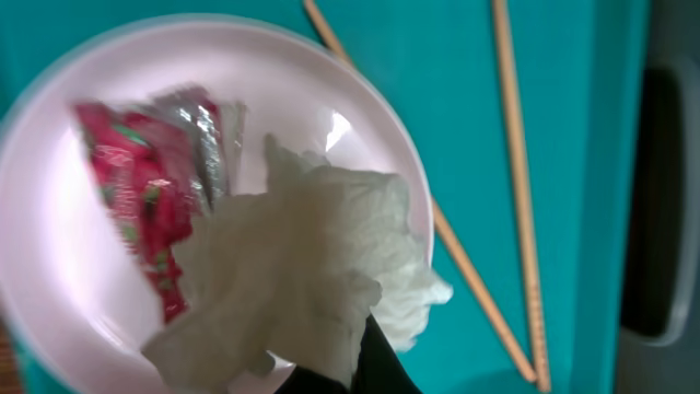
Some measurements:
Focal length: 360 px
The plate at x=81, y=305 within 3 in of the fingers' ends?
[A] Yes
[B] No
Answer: [B]
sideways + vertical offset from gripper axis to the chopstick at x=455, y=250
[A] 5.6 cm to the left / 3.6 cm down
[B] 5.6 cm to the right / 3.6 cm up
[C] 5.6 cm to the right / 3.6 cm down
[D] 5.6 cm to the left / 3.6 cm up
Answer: [C]
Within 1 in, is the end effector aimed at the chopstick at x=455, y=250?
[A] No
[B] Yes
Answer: [A]
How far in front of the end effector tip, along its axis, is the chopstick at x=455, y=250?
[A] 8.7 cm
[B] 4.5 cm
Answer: [A]
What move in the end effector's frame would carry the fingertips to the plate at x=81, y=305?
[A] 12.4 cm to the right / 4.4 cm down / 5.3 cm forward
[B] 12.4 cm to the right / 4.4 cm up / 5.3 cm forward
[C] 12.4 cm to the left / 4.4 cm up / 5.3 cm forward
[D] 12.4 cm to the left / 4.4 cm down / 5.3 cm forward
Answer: [D]
